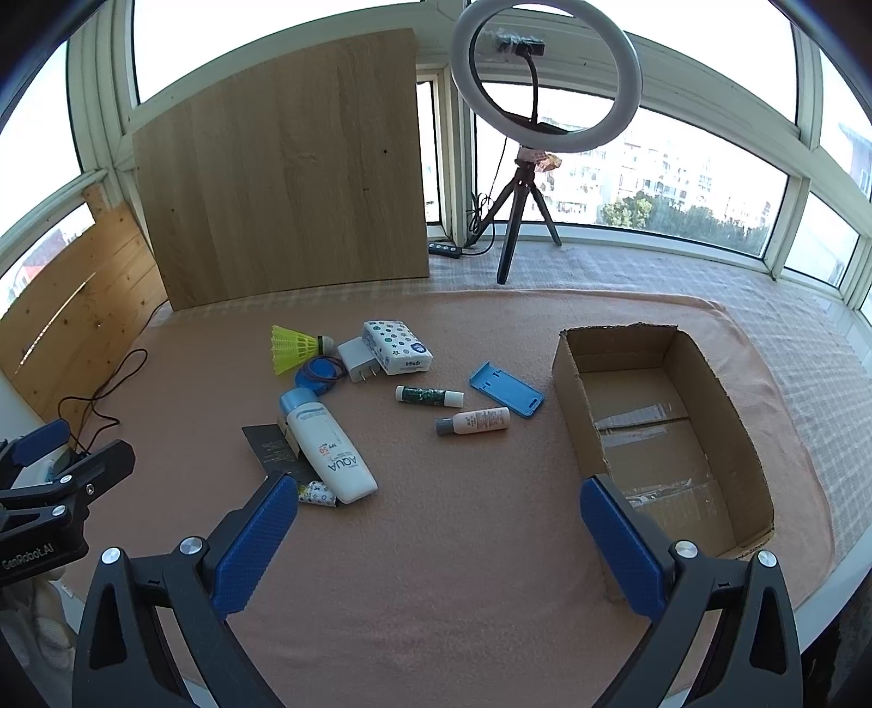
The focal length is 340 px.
(1) Which of the green-labelled stick seen at (430,396) or the white AQUA tube seen at (326,446) is the shorter distance from the camera?
Solution: the white AQUA tube
(2) I'd like the distance from the camera to the blue round lid seen at (321,370).
Solution: 37.9 centimeters
(3) Okay, the yellow shuttlecock seen at (294,347) versus the pink mini bottle seen at (472,421): which one's closer to the camera?
Solution: the pink mini bottle
